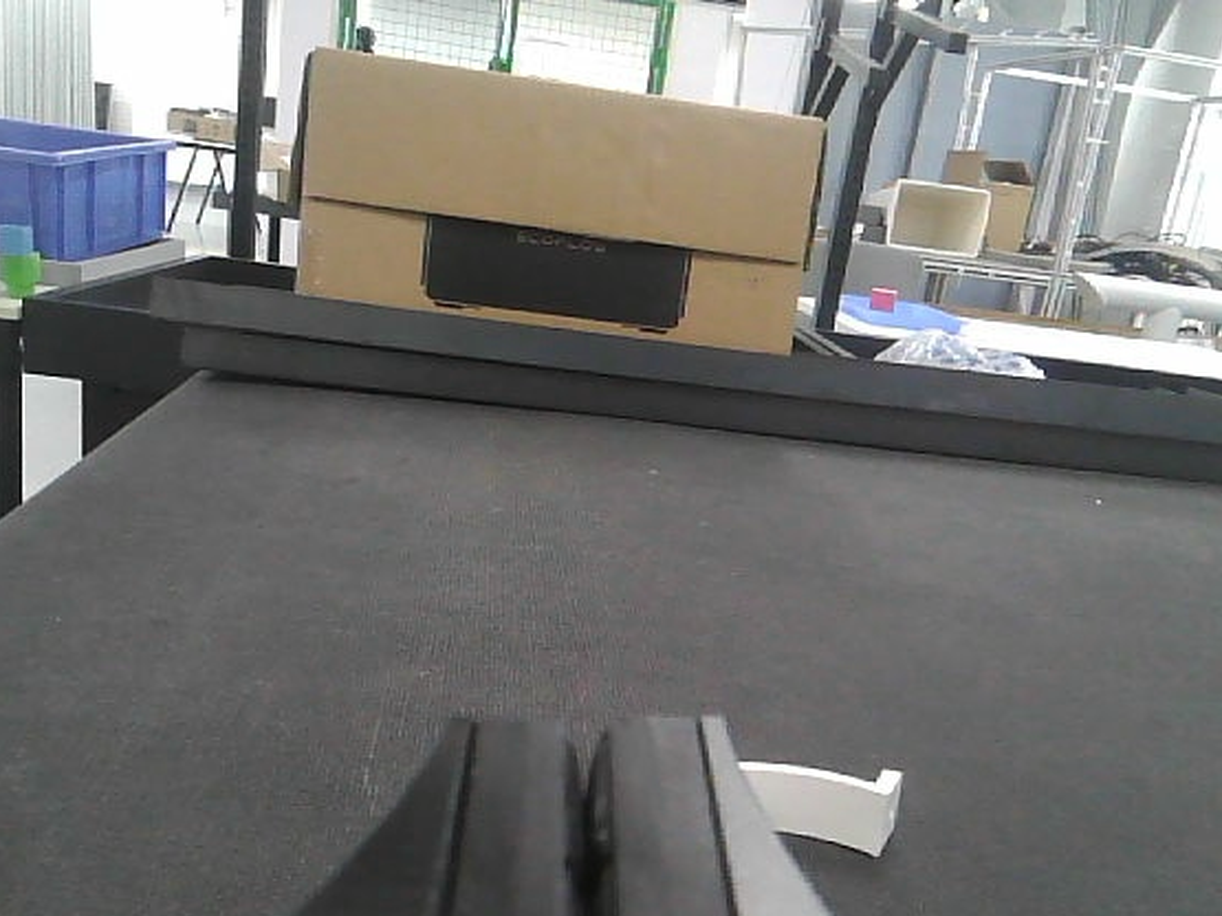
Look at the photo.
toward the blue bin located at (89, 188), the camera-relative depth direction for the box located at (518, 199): farther
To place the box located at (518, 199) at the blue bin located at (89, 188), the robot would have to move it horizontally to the left in the image.
